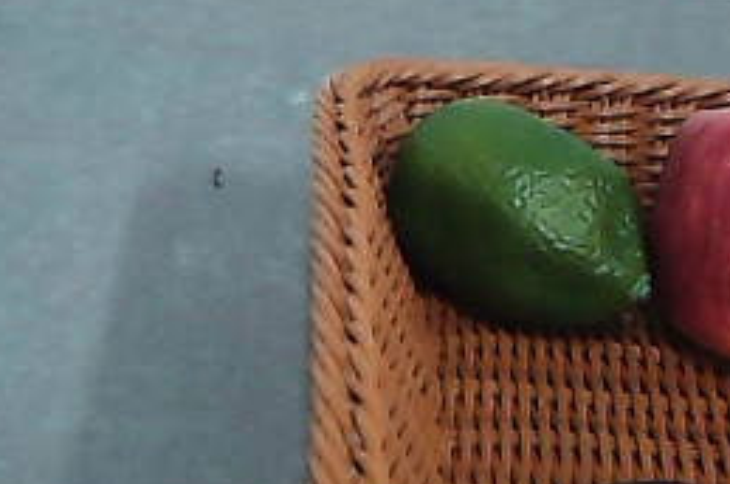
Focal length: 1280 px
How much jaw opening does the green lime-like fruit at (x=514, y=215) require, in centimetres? roughly 5.7 centimetres
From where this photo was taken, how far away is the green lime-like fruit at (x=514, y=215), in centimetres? I'd say 34.9 centimetres.
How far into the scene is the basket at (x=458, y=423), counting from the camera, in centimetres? The camera is 33.6 centimetres from the basket at (x=458, y=423).
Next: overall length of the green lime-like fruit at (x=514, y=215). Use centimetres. I'd guess 8.1 centimetres.
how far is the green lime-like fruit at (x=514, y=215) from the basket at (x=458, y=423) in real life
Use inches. The distance is about 2.3 inches.
